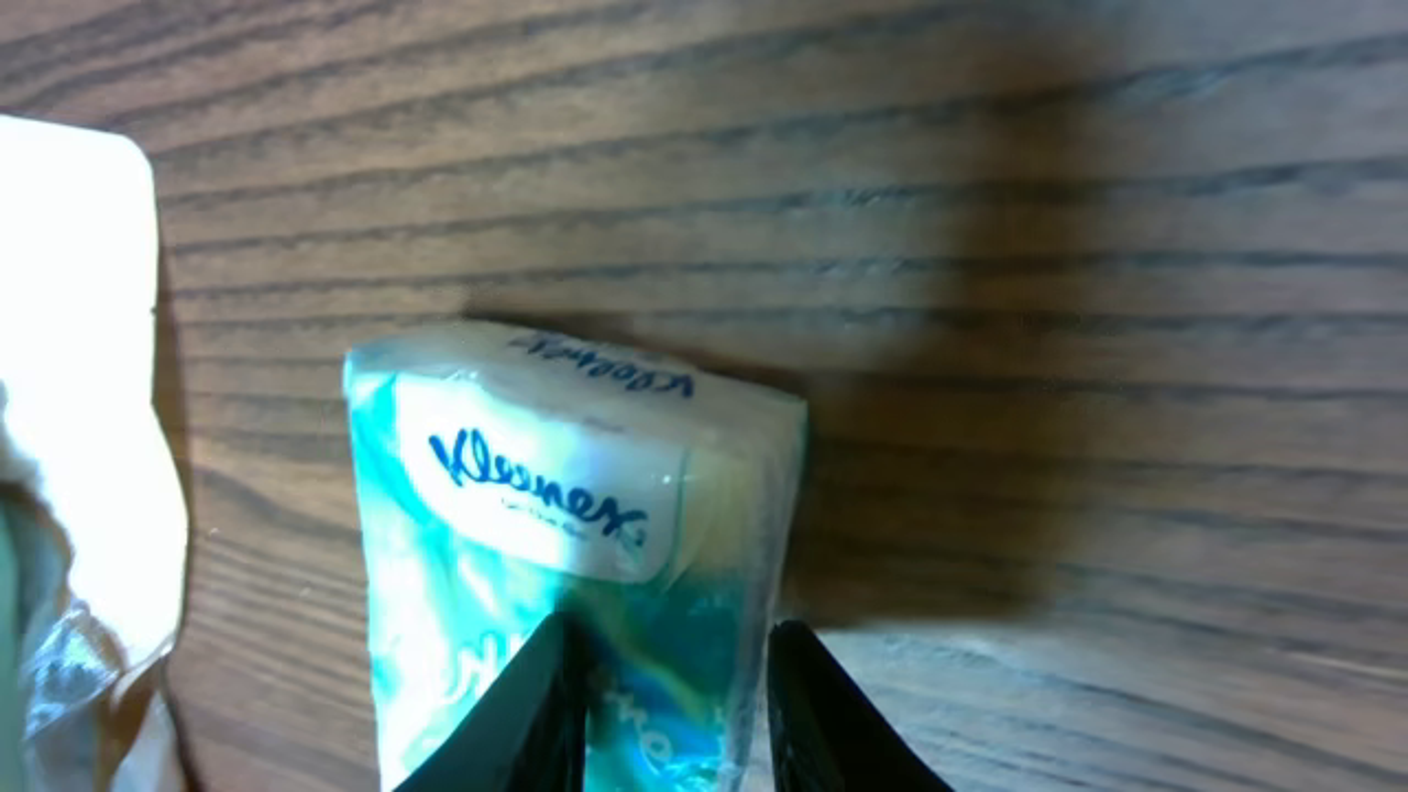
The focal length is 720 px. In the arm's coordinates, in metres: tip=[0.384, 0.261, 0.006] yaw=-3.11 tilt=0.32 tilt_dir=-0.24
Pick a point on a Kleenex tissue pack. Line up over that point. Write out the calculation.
Kleenex tissue pack: pixel (579, 465)
Where the gripper would land: (696, 654)
Offset right in the image ~ -0.010 m
Offset up in the image ~ 0.030 m
Image right, in the arm's axes = (cos(yaw), sin(yaw)) = (cos(-3.11), sin(-3.11)) = (-1.000, -0.032)
Image up, in the arm's axes = (-sin(yaw), cos(yaw)) = (0.032, -1.000)
Move = offset right * image right + offset up * image up = -0.010 * (-1.000, -0.032) + 0.030 * (0.032, -1.000) = (0.011, -0.030) m
Target = tip + move = (0.384, 0.261) + (0.011, -0.030) = (0.395, 0.231) m
Length of the move = sqrt(0.011**2 + (-0.030)**2) = 0.032 m
Lined up before the move (within 0.02 m)? 0.032 >= 0.02, so no
